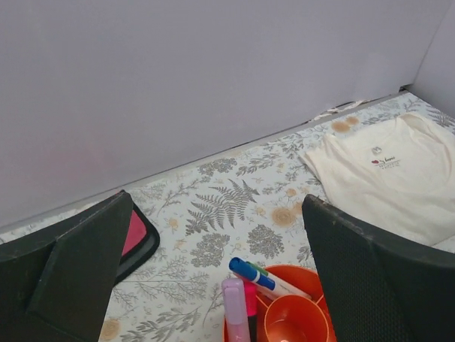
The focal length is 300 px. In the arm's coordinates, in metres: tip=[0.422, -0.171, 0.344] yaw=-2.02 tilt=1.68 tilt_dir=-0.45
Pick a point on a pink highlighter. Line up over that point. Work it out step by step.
Pink highlighter: pixel (233, 286)
Spot straight below the gripper: below the image
Gap right in the image ≈ 0.009 m
Gap up in the image ≈ 0.038 m
Image right, in the arm's axes = (cos(yaw), sin(yaw)) = (cos(-2.02), sin(-2.02)) = (-0.434, -0.901)
Image up, in the arm's axes = (-sin(yaw), cos(yaw)) = (0.901, -0.434)
Move = gap right × image right + gap up × image up = 0.009 × (-0.434, -0.901) + 0.038 × (0.901, -0.434) = (0.030, -0.025) m
Goal = tip + move = (0.422, -0.171) + (0.030, -0.025) = (0.452, -0.196) m
Distance to move = √(0.030² + (-0.025)²) = 0.039 m
Lined up before the move (within 0.02 m)? 0.039 ≥ 0.02, so no
